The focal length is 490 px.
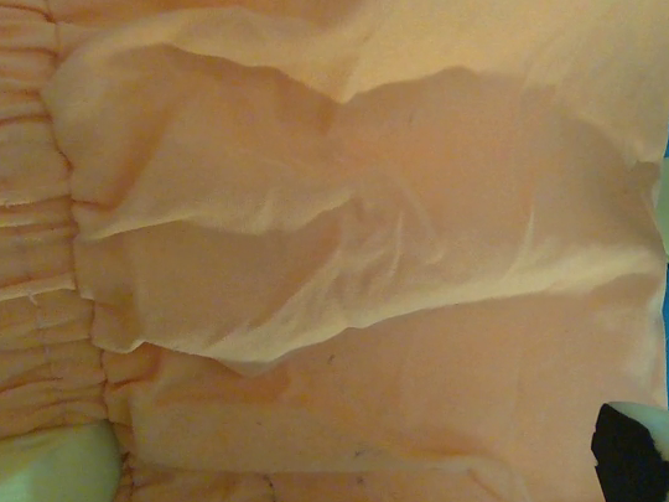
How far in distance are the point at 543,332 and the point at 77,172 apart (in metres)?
0.14

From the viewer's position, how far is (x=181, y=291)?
0.300 feet

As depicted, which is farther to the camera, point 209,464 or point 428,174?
point 428,174

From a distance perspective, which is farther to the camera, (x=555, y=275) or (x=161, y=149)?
(x=555, y=275)

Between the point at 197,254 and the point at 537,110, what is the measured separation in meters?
0.12

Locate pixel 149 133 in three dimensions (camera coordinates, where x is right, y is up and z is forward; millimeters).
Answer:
(-34, 21, 89)

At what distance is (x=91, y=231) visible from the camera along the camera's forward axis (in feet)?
0.28

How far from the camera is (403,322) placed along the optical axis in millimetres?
130

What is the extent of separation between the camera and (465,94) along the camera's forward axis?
13.7 centimetres

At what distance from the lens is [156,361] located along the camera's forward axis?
95 millimetres

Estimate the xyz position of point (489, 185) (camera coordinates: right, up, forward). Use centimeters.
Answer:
(4.6, 2.0, 14.4)

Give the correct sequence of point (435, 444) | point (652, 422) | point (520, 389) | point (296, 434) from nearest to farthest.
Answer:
1. point (652, 422)
2. point (296, 434)
3. point (435, 444)
4. point (520, 389)

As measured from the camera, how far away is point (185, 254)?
3.61 inches

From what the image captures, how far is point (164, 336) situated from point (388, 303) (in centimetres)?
5.5

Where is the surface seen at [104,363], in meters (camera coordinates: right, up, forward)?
(-0.043, -0.021, 0.091)

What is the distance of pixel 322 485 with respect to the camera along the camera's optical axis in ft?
0.36

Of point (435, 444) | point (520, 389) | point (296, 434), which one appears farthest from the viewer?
point (520, 389)

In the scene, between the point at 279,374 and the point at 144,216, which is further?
the point at 279,374

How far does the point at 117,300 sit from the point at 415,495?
84 mm

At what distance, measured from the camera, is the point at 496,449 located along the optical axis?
14.1cm

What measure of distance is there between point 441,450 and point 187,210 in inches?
3.55

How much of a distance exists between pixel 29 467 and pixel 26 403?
1.3 cm

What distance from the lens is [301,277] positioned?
0.346 feet
